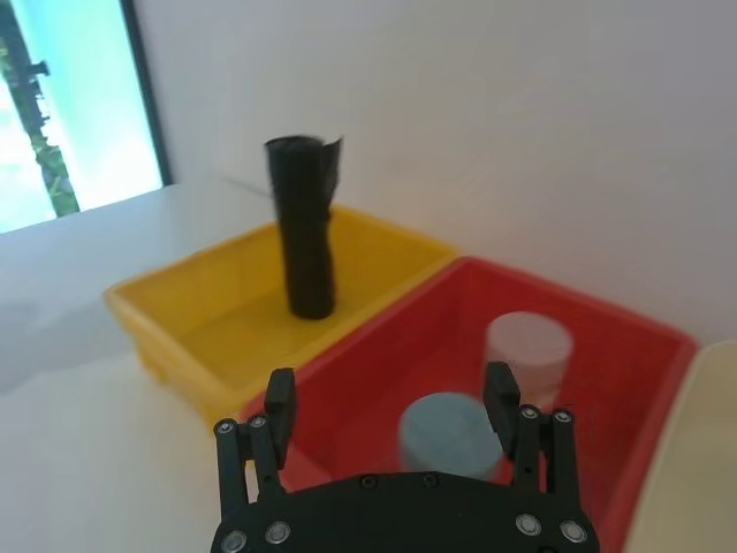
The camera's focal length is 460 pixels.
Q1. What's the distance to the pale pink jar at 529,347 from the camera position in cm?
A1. 27.0

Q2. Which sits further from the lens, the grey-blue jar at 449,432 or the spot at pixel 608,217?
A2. spot at pixel 608,217

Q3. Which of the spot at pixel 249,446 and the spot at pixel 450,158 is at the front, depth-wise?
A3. spot at pixel 249,446

